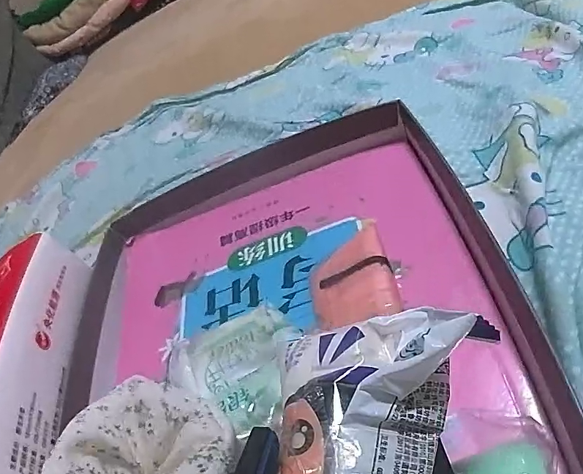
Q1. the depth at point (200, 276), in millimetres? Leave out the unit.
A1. 277

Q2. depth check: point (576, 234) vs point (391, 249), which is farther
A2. point (391, 249)

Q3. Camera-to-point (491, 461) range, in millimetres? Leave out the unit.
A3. 104

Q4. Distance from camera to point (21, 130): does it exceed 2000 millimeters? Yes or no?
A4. No.

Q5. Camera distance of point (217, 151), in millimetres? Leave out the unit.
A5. 415

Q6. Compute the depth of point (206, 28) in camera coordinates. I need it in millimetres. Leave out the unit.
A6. 867

